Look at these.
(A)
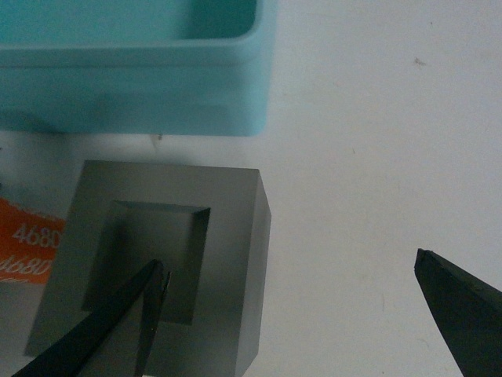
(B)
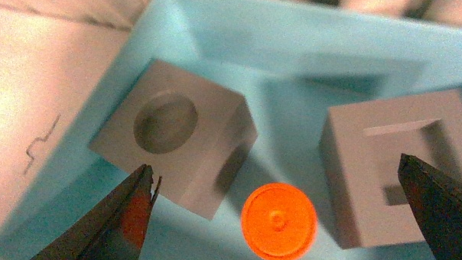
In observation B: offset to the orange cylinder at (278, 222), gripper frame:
right: 1.6 centimetres, down: 8.6 centimetres, forward: 4.5 centimetres
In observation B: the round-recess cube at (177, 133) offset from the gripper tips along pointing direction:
10.7 centimetres
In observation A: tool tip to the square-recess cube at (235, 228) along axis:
3.8 centimetres
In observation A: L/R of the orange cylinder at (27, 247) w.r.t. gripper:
left
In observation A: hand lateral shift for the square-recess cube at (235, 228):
left: 1.5 centimetres
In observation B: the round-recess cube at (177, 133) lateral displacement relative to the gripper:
left: 5.4 centimetres
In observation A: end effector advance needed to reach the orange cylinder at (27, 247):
6.4 centimetres
